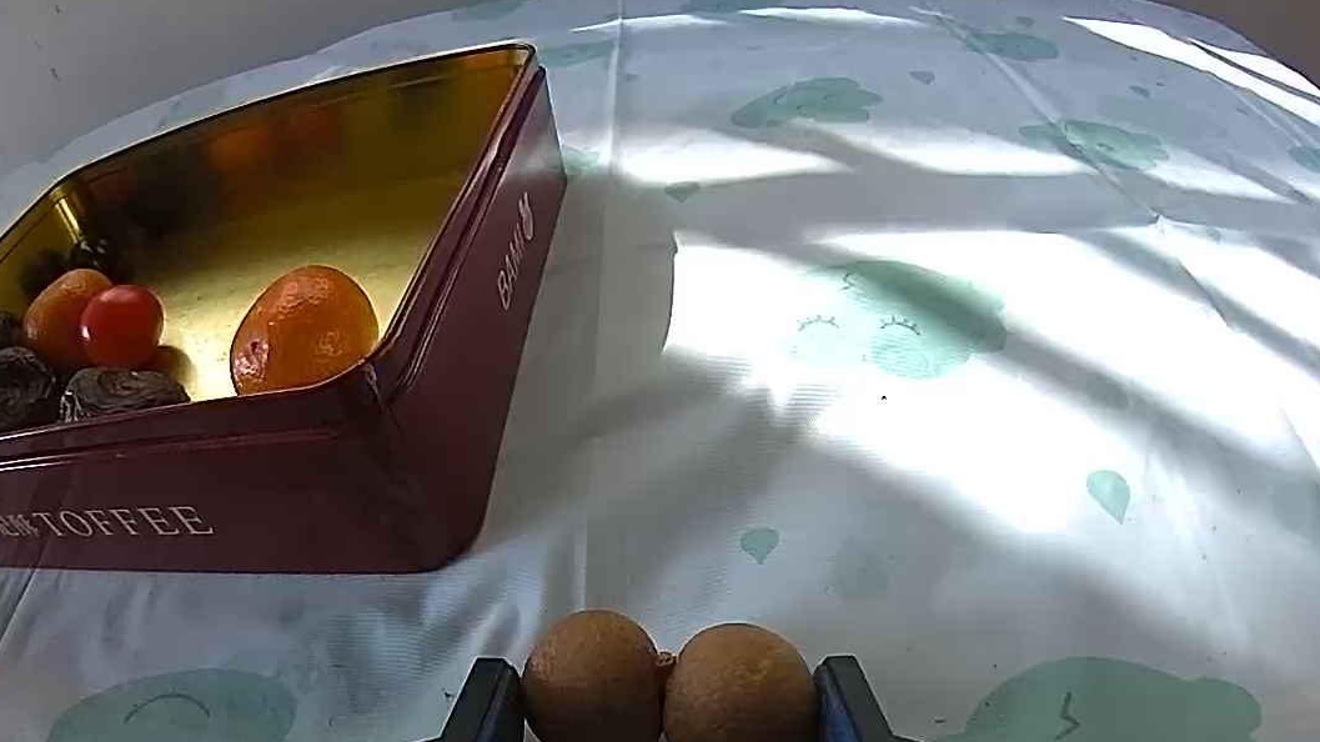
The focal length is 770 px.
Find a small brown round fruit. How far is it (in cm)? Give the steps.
Location: (739, 715)
Endpoints: (663, 705), (817, 705)
Size in the image = 817 - 663 = 154 px
True size: about 2.2 cm
Distance from the camera = focal length * true size / size in the image = 770 * 2.2 / 154 = 11.0 cm
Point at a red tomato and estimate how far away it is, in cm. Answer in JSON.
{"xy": [121, 320], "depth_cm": 20.2}
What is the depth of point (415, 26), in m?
0.42
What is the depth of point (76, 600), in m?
0.16
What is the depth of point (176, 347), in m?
0.22
